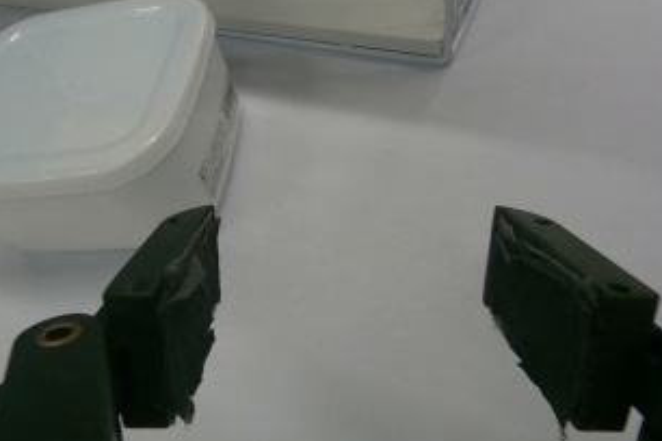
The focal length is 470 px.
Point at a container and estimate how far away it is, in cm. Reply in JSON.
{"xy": [72, 143], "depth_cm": 17.6}
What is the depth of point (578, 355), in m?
0.07
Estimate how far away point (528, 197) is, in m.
0.20
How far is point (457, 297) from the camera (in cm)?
18.1
